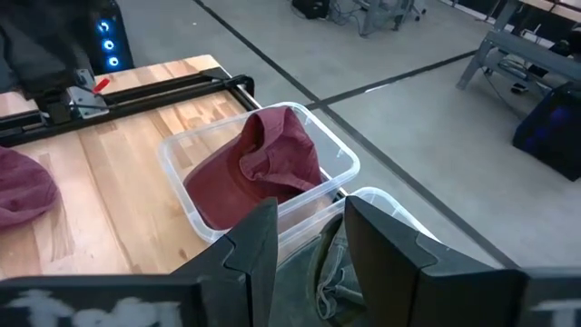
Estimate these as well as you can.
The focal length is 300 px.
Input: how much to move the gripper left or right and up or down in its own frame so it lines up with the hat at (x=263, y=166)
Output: Move 4.9cm to the left and 9.8cm down.
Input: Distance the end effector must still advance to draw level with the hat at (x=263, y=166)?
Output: That'd be 30.0cm.
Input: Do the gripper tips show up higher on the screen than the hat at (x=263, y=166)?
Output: Nope.
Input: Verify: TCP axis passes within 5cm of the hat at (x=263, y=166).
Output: Nope
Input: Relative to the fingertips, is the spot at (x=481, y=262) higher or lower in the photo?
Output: The spot at (x=481, y=262) is lower in the photo.
